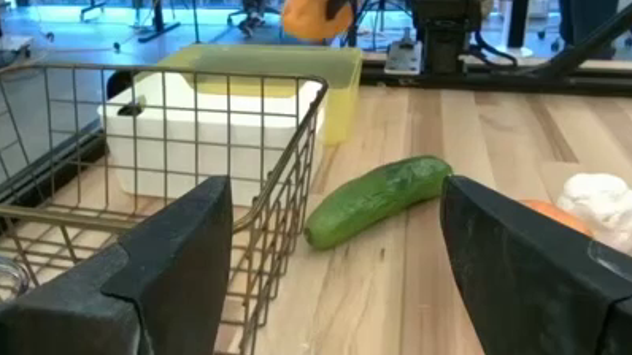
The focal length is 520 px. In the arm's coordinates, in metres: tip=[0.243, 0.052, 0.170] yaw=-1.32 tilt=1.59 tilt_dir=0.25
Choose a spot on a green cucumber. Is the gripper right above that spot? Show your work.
Green cucumber: at (402, 184)
Spot straight below the gripper: below the image
Gap right in the image: about 0.080 m
Gap up in the image: about 0.284 m
Image right, in the arm's axes = (cos(yaw), sin(yaw)) = (cos(-1.32), sin(-1.32)) = (0.248, -0.969)
Image up, in the arm's axes = (-sin(yaw), cos(yaw)) = (0.969, 0.248)
Move = gap right * image right + gap up * image up = 0.080 * (0.248, -0.969) + 0.284 * (0.969, 0.248) = (0.295, -0.007) m
New position = tip + move = (0.243, 0.052) + (0.295, -0.007) = (0.538, 0.045) m
Distance to move = sqrt(0.295^2 + (-0.007)^2) = 0.295 m
Lined up (within 0.02 m)? 0.295 >= 0.02, so no
